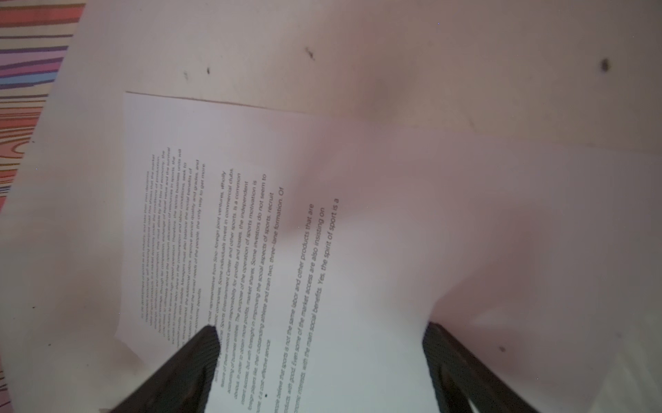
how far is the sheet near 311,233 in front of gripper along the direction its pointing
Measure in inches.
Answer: 1.6 inches
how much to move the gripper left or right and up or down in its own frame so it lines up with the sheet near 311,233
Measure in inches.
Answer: 0.1 inches left / 0.8 inches up
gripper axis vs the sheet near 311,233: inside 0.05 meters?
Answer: Yes
